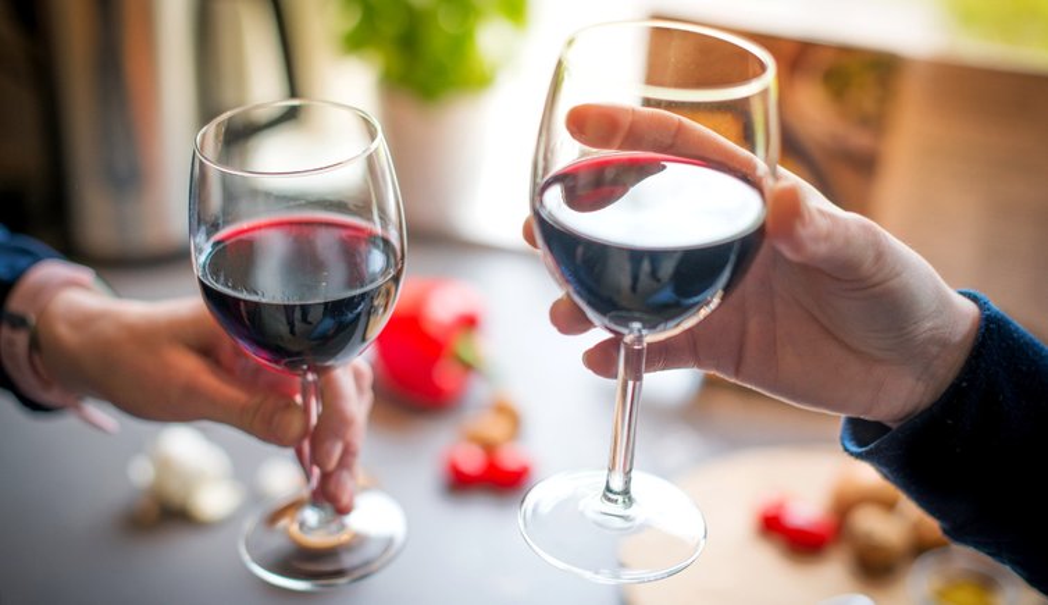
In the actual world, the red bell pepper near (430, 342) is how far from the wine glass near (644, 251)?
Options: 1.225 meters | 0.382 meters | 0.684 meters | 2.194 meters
0.382 meters
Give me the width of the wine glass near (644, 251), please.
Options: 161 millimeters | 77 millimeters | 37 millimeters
77 millimeters
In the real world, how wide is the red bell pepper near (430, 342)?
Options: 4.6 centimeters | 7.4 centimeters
7.4 centimeters
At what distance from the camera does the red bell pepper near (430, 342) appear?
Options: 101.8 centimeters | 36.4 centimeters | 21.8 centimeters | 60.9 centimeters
101.8 centimeters
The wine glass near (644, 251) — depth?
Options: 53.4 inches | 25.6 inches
25.6 inches
